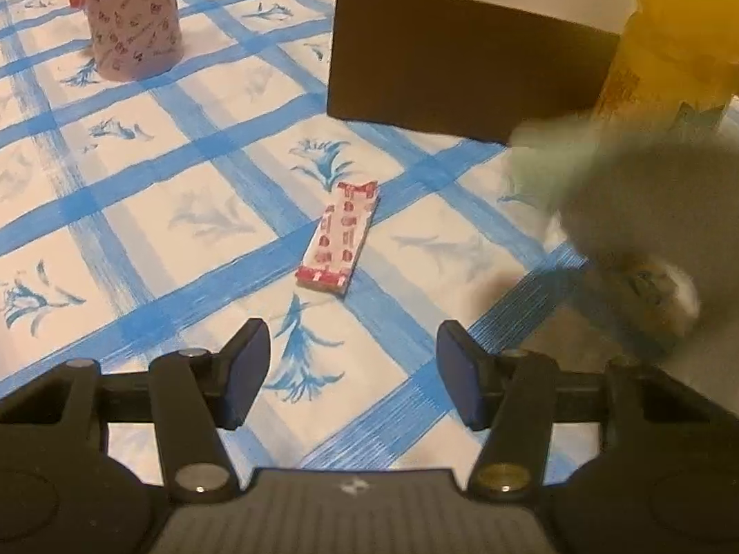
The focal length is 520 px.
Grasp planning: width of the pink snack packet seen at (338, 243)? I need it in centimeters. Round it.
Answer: 3 cm
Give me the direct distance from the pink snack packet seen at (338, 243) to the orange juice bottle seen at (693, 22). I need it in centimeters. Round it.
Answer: 25 cm
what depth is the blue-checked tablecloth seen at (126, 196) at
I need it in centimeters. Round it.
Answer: 33 cm
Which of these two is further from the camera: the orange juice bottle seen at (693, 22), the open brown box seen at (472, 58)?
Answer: the open brown box
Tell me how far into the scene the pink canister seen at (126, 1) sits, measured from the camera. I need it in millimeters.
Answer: 383 mm
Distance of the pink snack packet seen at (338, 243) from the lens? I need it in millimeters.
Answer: 312 mm
